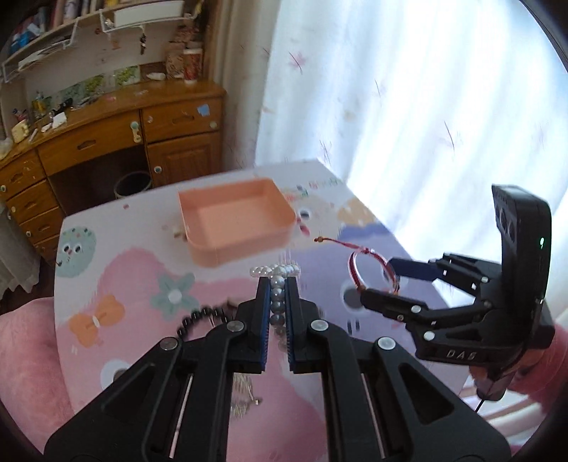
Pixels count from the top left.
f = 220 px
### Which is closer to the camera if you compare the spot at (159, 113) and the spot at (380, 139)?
The spot at (380, 139).

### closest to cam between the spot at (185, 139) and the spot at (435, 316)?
The spot at (435, 316).

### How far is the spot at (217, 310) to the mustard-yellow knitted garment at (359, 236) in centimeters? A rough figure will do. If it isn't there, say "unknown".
unknown

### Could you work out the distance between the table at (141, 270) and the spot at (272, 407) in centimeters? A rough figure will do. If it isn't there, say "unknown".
Around 27 cm.

